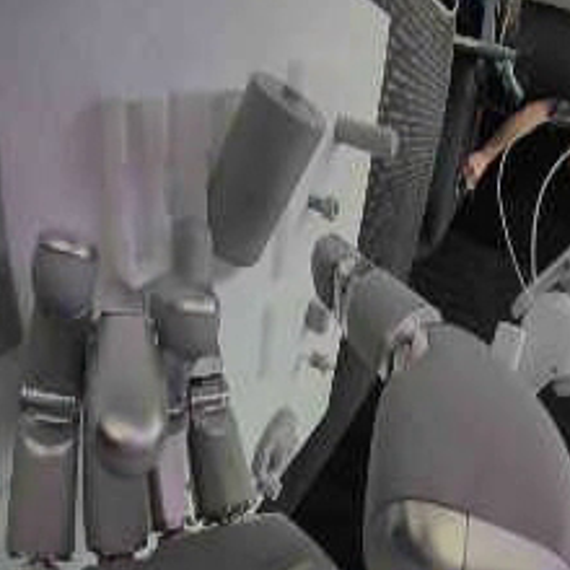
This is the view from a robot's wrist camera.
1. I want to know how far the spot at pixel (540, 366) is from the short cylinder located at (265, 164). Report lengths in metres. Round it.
0.35
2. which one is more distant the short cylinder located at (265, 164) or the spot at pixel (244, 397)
spot at pixel (244, 397)
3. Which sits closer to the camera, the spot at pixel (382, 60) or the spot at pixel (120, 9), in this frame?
spot at pixel (120, 9)
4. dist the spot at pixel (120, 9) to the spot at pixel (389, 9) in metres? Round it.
0.28
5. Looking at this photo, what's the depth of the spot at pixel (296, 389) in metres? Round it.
0.34
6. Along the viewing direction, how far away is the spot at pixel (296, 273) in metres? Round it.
0.26
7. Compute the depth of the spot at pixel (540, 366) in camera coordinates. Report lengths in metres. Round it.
0.31
